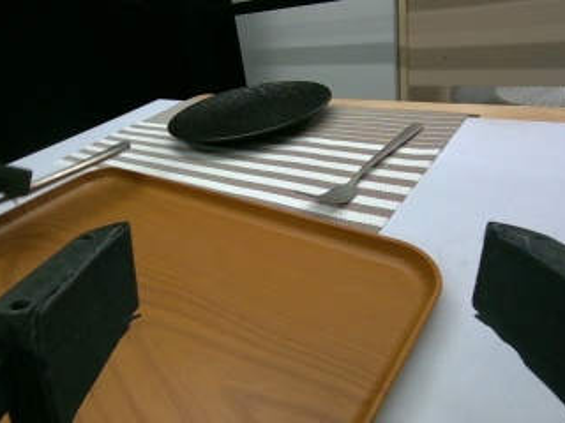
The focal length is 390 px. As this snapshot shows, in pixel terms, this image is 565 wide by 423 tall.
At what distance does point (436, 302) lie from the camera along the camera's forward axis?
0.203 m

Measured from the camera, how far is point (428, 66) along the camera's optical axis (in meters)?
1.390

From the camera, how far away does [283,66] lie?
1.689m

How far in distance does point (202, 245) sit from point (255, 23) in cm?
160.5

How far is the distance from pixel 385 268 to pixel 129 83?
125.7 centimetres

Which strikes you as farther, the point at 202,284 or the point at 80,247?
the point at 202,284

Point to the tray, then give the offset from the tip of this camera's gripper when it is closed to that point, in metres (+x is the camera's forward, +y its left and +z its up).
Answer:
[249,265], offset (0.136, 0.026, -0.029)

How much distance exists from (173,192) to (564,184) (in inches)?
12.11

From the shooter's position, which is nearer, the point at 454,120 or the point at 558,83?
the point at 454,120

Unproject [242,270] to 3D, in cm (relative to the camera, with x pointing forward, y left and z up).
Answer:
(24.5, 2.6, -3.8)

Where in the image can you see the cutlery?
(76, 168)

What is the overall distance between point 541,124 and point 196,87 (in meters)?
1.324

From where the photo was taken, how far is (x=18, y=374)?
59 millimetres

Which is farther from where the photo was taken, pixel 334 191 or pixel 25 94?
pixel 25 94

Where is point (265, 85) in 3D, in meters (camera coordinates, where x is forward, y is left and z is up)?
(0.559, 0.025, 0.184)

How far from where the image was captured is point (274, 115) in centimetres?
48.3

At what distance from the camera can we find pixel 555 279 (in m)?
0.071

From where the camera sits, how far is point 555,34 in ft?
3.746

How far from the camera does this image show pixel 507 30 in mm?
1199
